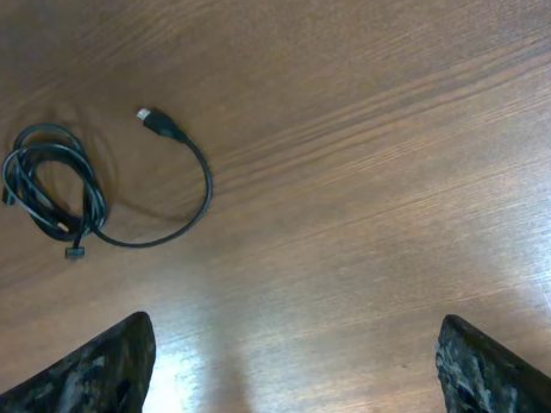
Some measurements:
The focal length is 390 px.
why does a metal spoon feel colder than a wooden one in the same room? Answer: Metal conducts heat away from your hand faster than wood does.
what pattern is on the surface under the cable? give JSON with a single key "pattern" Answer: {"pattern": "wood grain"}
What is the distance between the plug at x=155, y=118 and the spot at x=47, y=301, measured point to point? Answer: 30.1 cm
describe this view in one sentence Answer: A black cable with a small metal-tipped connector lies on a brown tabletop, with two dark gripper fingers showing at the bottom corners.
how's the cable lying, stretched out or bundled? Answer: mostly coiled, one end loose
